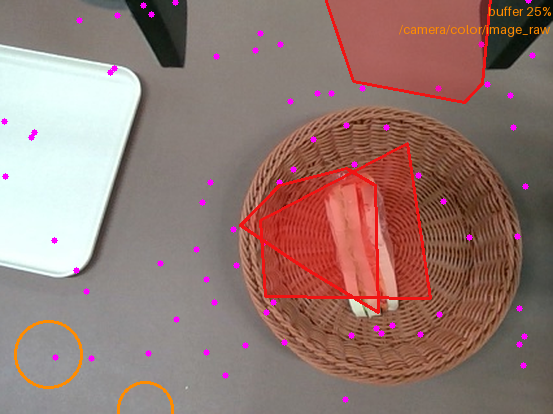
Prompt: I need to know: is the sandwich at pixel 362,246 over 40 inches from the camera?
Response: no

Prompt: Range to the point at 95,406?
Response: 20.9 inches

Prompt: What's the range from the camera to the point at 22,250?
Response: 22.7 inches

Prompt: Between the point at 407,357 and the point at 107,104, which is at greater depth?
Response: the point at 107,104

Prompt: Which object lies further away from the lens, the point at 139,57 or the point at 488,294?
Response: the point at 139,57

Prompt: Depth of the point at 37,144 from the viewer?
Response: 24.1 inches

